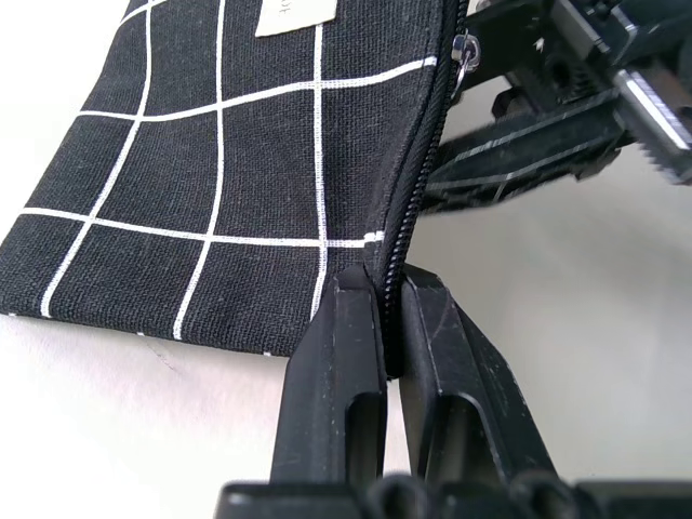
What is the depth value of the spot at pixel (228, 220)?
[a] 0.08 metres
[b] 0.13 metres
[b]
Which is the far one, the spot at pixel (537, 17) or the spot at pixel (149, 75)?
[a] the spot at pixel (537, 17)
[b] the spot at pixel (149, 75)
[b]
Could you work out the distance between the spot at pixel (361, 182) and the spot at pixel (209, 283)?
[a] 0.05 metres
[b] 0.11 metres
[a]
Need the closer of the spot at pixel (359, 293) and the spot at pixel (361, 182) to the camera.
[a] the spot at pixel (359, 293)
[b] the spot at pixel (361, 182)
[a]
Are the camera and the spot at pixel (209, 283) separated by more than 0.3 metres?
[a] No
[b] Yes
[a]
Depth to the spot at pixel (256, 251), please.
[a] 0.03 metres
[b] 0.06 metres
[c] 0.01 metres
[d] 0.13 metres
[d]
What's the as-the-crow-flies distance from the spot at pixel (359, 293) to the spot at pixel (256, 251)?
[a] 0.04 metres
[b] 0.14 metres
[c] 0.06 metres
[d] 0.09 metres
[c]
